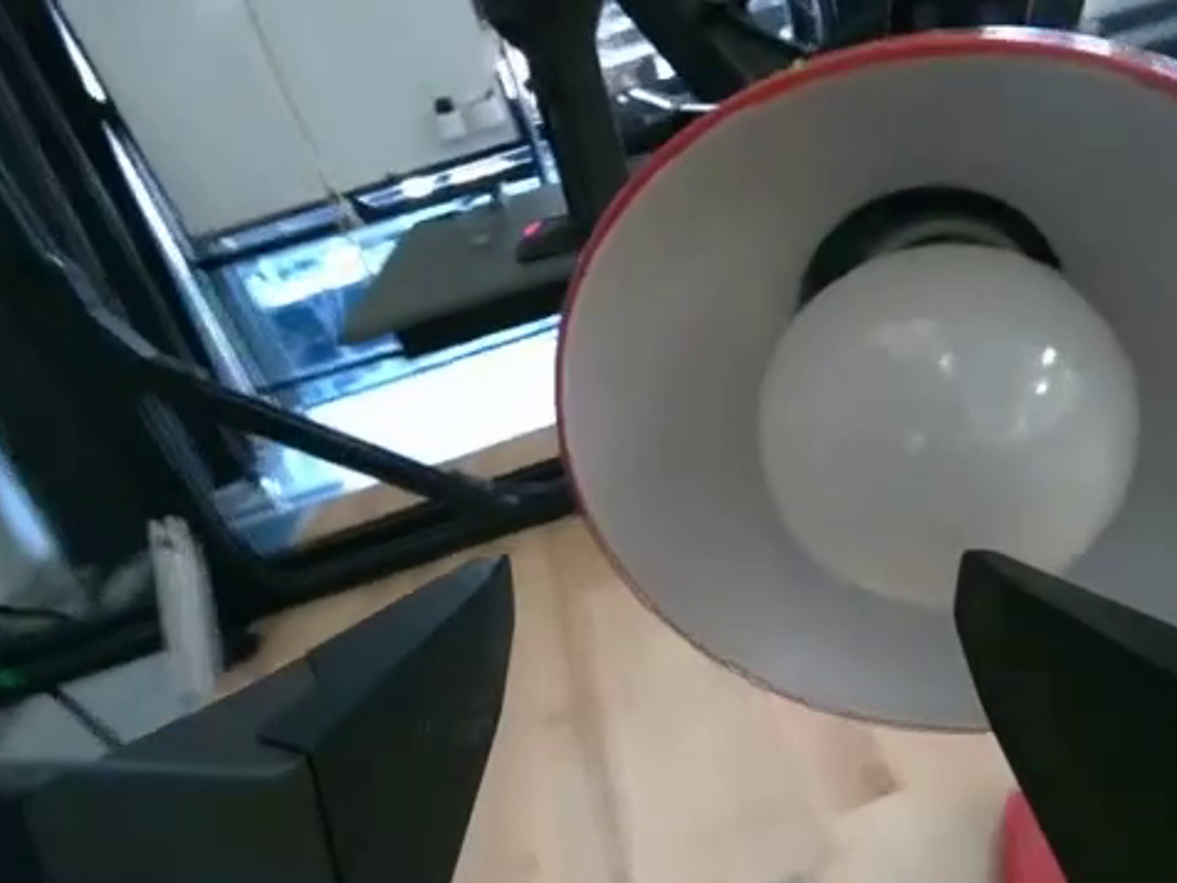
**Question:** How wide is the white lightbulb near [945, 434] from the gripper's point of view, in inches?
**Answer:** 2.4 in

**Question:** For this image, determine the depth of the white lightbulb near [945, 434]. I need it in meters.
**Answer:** 0.122 m

